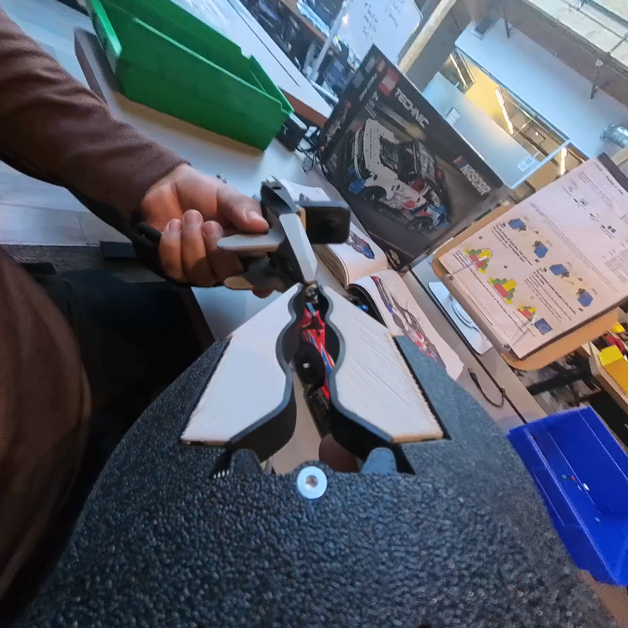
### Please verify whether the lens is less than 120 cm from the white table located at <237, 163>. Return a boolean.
true

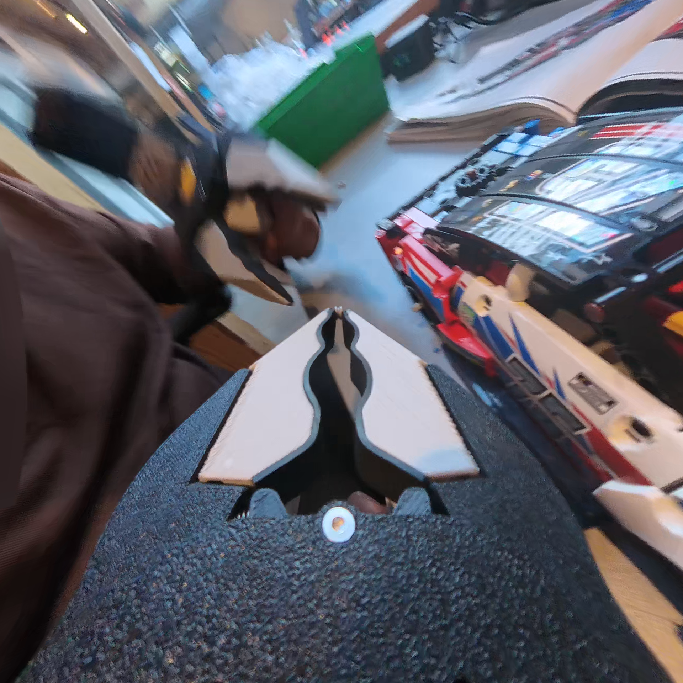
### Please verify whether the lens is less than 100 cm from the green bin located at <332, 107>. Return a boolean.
true

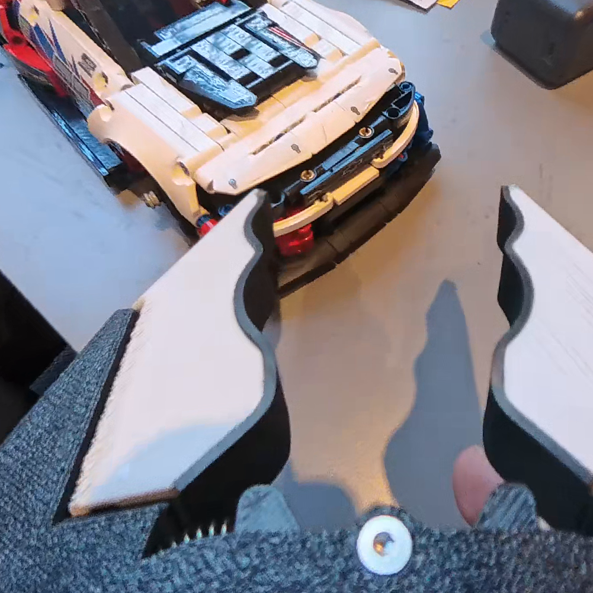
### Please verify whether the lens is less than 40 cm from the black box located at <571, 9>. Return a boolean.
true

